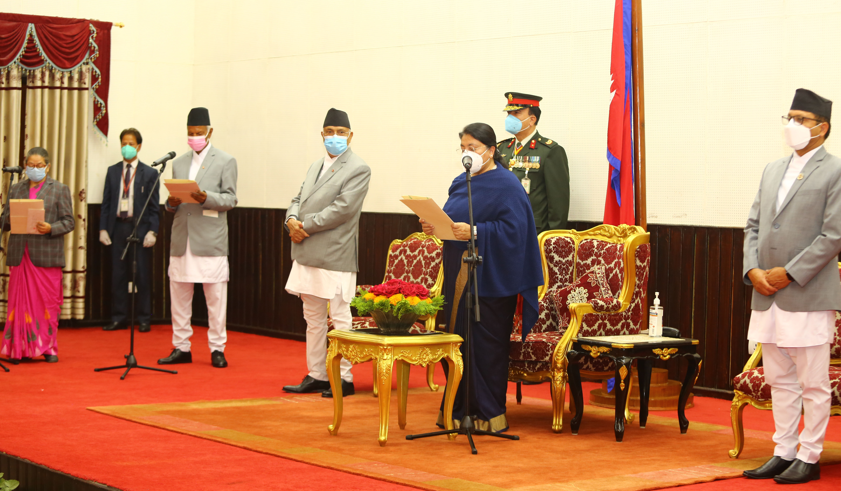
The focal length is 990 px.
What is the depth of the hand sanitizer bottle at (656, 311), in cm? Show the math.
Endpoints: (656, 292), (654, 336)
Actual span ~ 24.3 cm
Span in pixels = sqrt((656 - 654)**2 + (336 - 292)**2) = 44 px
Distance from the camera = focal length * actual span / span in pixels = 990 * 24.3 / 44 = 546.8 cm
